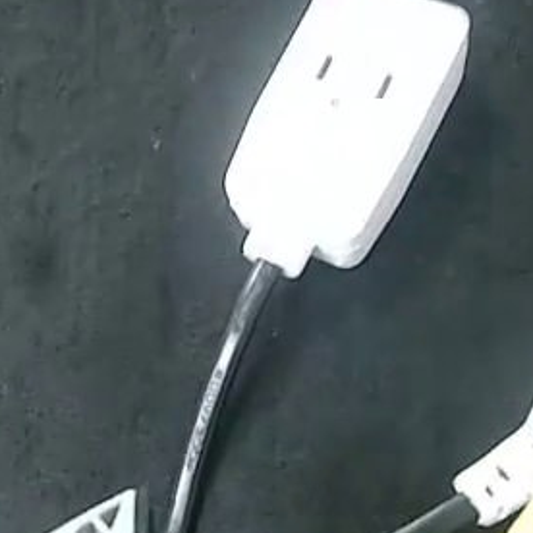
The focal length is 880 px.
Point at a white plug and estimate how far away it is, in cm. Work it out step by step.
Pixel: (354, 101)
Edge pixels: (266, 89), (418, 165)
Size in the image = √((418 − 266)² + (165 − 89)²) = 170 px
True size ≈ 3.2 cm
Distance = focal length × true size / size in the image = 880 × 3.2 / 170 = 16.6 cm
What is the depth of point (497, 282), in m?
0.166
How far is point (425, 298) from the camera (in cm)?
16.8
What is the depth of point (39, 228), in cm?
18.8
